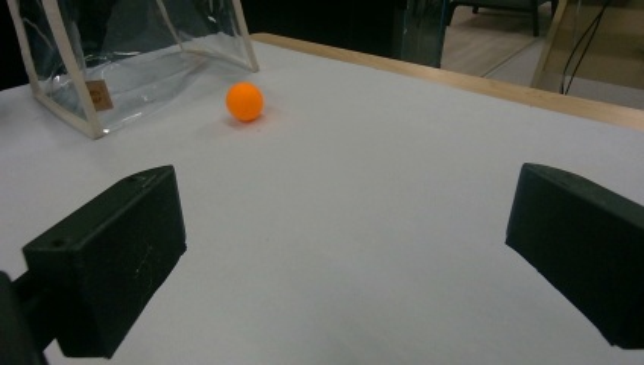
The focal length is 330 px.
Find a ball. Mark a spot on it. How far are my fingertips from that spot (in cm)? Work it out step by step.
Where the fingertips would meet: at (347, 201), depth ≈ 11.2 cm
Ball: at (245, 101), depth ≈ 34.7 cm
Ahead = object depth − fingertip depth = 34.7 − 11.2 = 23.5 cm
Right of the fingertips ≈ -8.9 cm
Down from the fingertips ≈ -9.2 cm
Distance = √(ahead² + right² + down²) = √(23.5² + (-8.9)² + (-9.2)²) = 26.8 cm
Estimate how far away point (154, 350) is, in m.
0.173
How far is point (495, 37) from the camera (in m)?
2.759
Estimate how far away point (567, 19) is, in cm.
117.3
